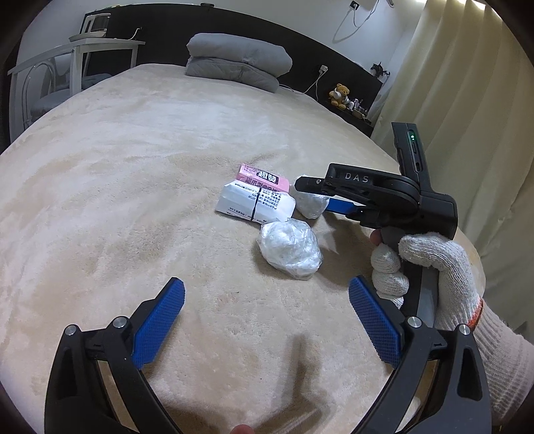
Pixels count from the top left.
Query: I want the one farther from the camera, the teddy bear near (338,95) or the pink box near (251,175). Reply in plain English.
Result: The teddy bear is deeper.
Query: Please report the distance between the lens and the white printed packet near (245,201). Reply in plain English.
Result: Its depth is about 0.206 metres.
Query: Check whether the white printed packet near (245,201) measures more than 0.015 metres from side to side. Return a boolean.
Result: true
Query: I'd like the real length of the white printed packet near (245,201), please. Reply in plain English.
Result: Roughly 0.077 metres.
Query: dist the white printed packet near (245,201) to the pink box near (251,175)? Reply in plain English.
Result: 0.043 metres or so.
